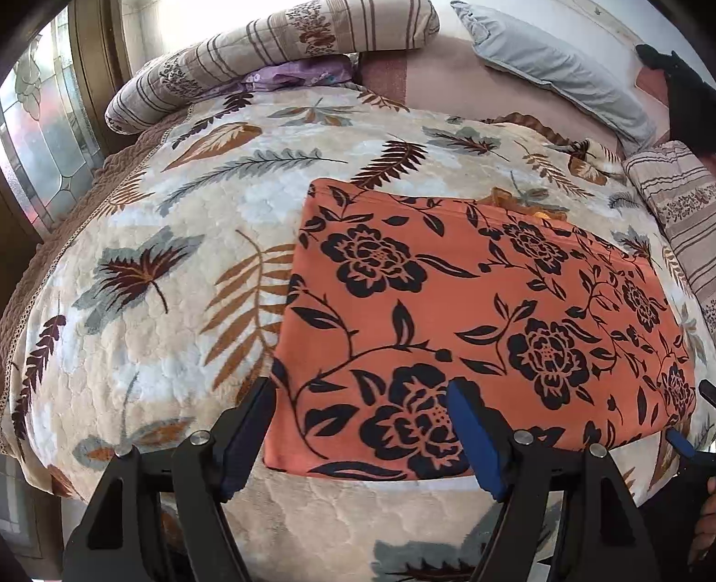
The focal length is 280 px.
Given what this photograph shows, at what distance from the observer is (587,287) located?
0.216m

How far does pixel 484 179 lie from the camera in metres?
0.346

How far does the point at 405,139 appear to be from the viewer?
399 millimetres

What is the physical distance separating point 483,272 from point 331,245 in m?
0.124

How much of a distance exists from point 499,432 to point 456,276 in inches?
5.94

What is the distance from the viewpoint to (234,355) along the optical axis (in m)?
0.176

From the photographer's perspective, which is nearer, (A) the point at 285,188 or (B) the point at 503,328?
(B) the point at 503,328

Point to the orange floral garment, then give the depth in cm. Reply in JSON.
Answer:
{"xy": [475, 322], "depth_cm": 18.4}

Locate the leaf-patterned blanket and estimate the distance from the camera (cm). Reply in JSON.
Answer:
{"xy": [166, 276], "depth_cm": 21.4}

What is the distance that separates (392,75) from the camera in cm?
48.2

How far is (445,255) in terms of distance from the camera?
22.4 cm

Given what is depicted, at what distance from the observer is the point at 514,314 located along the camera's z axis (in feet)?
0.621

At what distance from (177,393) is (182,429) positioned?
2.6 cm

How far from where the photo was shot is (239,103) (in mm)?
458

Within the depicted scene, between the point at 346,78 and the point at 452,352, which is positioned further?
the point at 346,78

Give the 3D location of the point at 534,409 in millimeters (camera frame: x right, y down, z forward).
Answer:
(112, 73, 142)

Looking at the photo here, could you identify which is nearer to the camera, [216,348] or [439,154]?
[216,348]

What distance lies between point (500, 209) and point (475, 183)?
0.275ft

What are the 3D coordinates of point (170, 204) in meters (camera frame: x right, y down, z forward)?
(-0.231, -0.110, 0.282)
